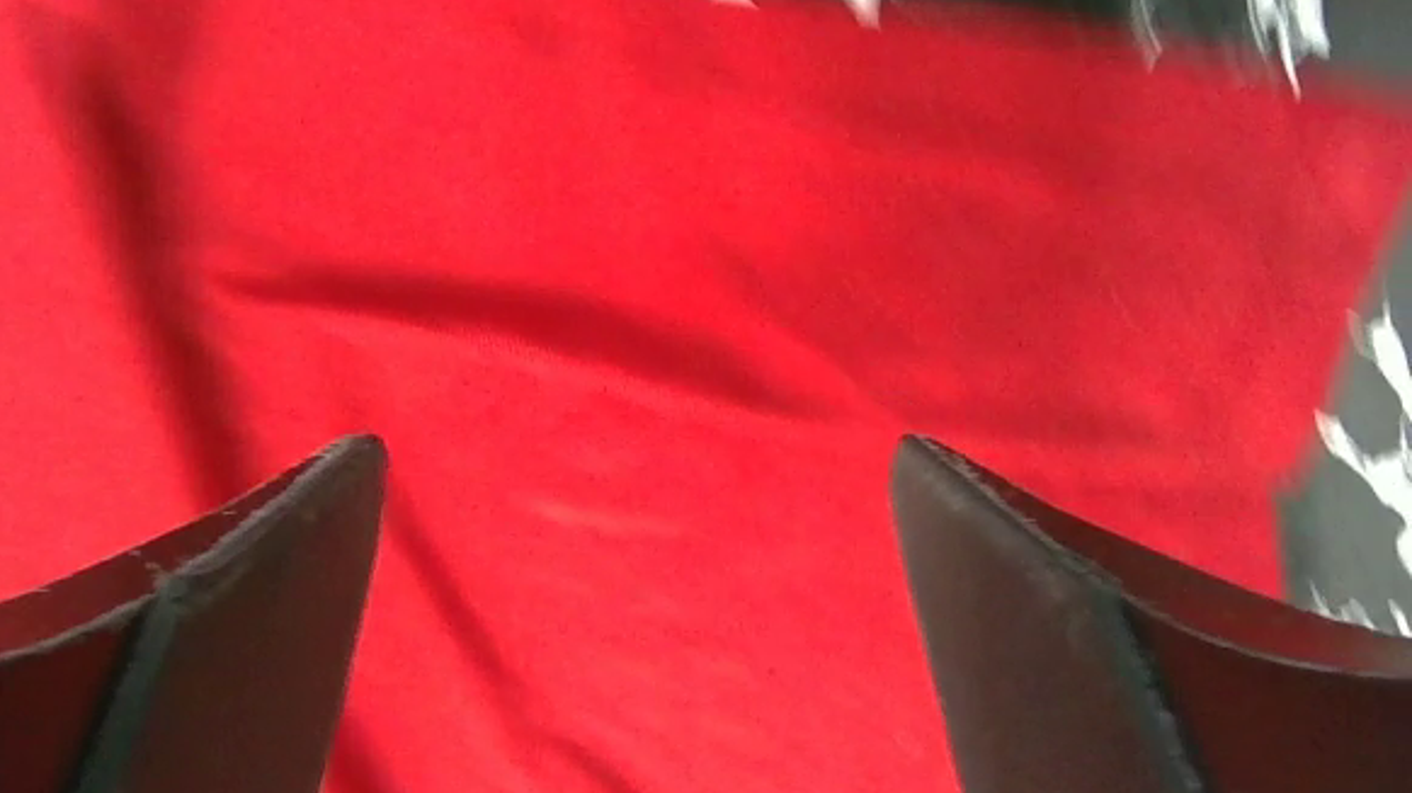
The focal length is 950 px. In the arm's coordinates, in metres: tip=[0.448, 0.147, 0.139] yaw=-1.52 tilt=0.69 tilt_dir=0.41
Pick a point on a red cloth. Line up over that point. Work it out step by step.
Red cloth: at (224, 195)
Going straight down, the gripper lands at: (764, 309)
Error right in the image ≈ -0.171 m
Error up in the image ≈ 0.030 m
Image right, in the arm's axes = (cos(yaw), sin(yaw)) = (cos(-1.52), sin(-1.52)) = (0.051, -0.999)
Image up, in the arm's axes = (-sin(yaw), cos(yaw)) = (0.999, 0.051)
Move = error right · image right + error up · image up = -0.171 · (0.051, -0.999) + 0.030 · (0.999, 0.051) = (0.021, 0.172) m
Goal = tip + move = (0.448, 0.147) + (0.021, 0.172) = (0.469, 0.319) m
Distance to move = √(0.021² + 0.172²) = 0.173 m
Lined up already (within 0.02 m)? 0.173 ≥ 0.02, so no
